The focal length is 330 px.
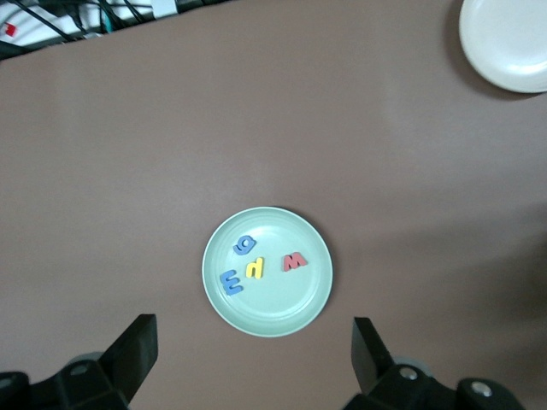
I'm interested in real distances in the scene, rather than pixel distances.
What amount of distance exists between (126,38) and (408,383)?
0.62 m

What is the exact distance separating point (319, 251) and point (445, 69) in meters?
0.33

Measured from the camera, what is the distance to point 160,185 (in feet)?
1.79

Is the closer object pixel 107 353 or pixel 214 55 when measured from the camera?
pixel 107 353

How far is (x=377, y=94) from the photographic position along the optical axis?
503 millimetres

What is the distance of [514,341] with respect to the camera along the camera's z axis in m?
0.49

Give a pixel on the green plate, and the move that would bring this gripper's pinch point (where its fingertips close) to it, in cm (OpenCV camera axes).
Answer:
(274, 310), offset (0.8, 9.9, 36.0)

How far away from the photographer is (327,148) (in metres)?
0.51

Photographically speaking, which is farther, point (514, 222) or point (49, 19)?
point (49, 19)

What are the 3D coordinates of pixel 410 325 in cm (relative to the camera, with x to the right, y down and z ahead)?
(20.8, 18.2, 51.0)

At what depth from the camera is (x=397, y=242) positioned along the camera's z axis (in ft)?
1.67

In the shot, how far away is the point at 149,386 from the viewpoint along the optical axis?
56.0 centimetres

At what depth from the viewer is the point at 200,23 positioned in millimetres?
528

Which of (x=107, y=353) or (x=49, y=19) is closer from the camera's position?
(x=107, y=353)

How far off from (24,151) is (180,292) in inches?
14.45

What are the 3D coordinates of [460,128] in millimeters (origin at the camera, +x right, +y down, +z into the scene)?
(275, -120, 492)

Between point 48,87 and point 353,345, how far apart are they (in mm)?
650

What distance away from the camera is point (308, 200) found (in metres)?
0.52
